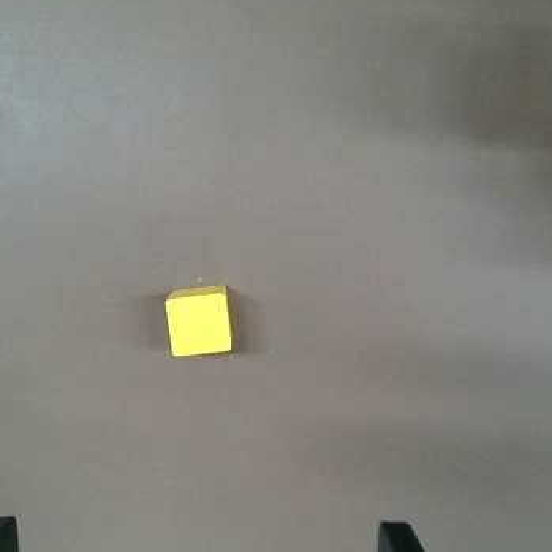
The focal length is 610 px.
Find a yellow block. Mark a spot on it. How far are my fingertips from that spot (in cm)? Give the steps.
Where the fingertips would meet: at (204, 536), depth ≈ 16.4 cm
Yellow block: at (196, 310), depth ≈ 50.5 cm
Forward = object depth − fingertip depth = 50.5 − 16.4 = 34.1 cm
Right of the fingertips ≈ -2.8 cm
Down from the fingertips ≈ -6.2 cm
Distance = √(forward² + right² + down²) = √(34.1² + (-2.8)² + (-6.2)²) = 34.8 cm
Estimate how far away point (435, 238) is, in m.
0.537
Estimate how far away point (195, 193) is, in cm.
53.6
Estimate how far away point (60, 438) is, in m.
0.585
